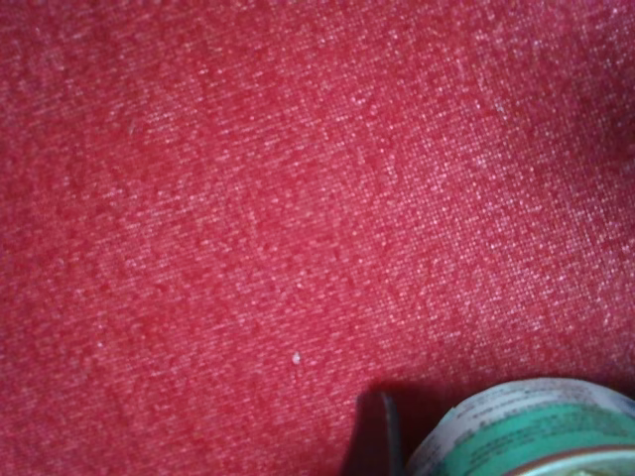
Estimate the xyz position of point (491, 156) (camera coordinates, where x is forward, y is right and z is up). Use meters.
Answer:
(0.110, 0.031, 0.016)

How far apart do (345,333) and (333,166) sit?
0.032 metres

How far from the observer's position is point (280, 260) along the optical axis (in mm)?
115

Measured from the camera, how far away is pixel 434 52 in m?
0.108

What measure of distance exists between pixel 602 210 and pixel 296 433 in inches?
2.83

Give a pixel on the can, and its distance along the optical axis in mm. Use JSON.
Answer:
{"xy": [526, 431], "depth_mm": 99}

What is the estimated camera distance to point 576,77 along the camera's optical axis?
0.108 meters

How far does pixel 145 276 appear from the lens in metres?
0.117

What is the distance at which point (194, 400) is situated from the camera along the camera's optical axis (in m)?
0.120

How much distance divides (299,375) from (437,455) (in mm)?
30

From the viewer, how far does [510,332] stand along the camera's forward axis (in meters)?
0.115

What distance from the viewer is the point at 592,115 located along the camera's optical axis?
0.356 feet

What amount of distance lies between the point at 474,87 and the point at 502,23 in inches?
0.46

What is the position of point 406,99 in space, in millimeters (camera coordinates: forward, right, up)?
(110, 15, 26)

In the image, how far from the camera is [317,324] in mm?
117
